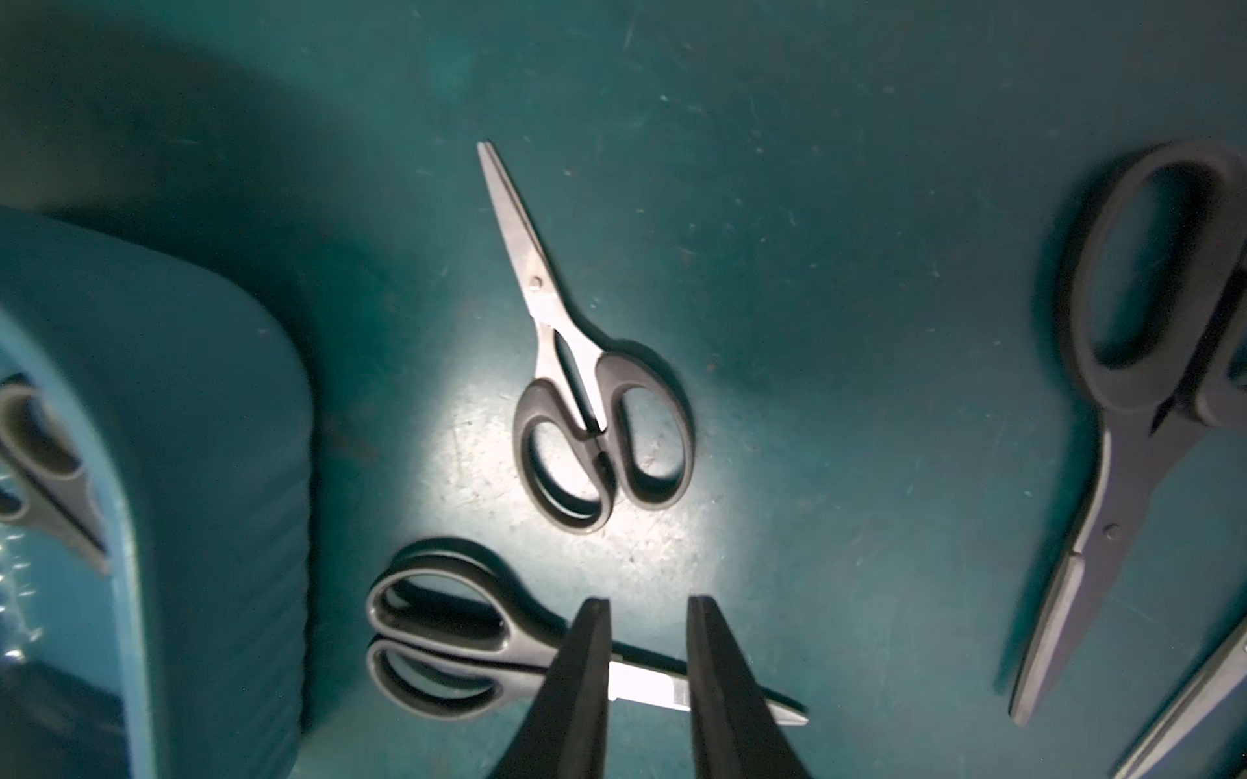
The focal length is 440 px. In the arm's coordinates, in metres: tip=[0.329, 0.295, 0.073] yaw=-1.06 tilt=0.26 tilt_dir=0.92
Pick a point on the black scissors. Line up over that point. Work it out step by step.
Black scissors: pixel (608, 371)
Spot straight below the gripper: (627, 634)
Error right in the picture ≈ -0.012 m
Error up in the picture ≈ 0.044 m
Picture right, in the arm's axes = (cos(yaw), sin(yaw)) = (cos(-1.06), sin(-1.06)) = (0.489, -0.872)
Picture up, in the arm's axes = (-sin(yaw), cos(yaw)) = (0.872, 0.489)
Move = error right * picture right + error up * picture up = -0.012 * (0.489, -0.872) + 0.044 * (0.872, 0.489) = (0.033, 0.032) m
New position = tip + move = (0.329, 0.295) + (0.033, 0.032) = (0.362, 0.327) m
Distance to move = sqrt(0.033^2 + 0.032^2) = 0.046 m
Already lined up (within 0.02 m)? 0.046 >= 0.02, so no
